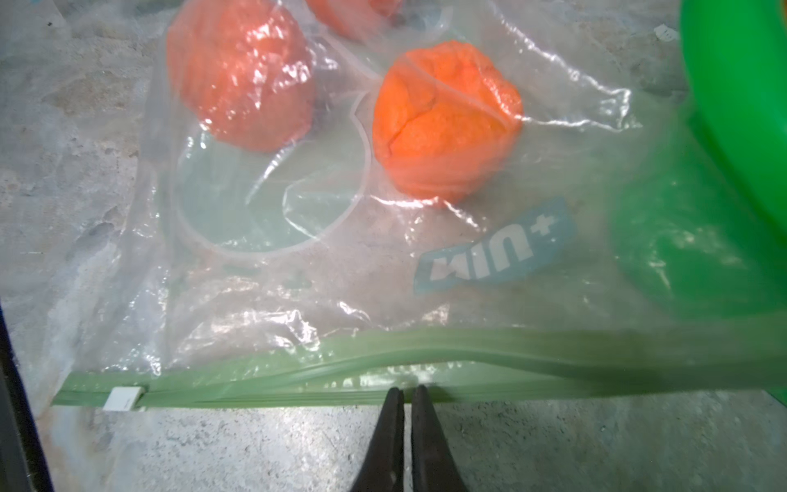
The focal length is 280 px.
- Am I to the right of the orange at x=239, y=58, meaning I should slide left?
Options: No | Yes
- Yes
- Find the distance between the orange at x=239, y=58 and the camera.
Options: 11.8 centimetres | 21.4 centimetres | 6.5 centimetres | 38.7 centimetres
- 11.8 centimetres
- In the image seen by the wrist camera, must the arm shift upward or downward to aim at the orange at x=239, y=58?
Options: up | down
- up
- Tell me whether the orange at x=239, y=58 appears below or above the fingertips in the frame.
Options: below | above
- above
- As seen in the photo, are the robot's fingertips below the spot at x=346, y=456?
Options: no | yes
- no
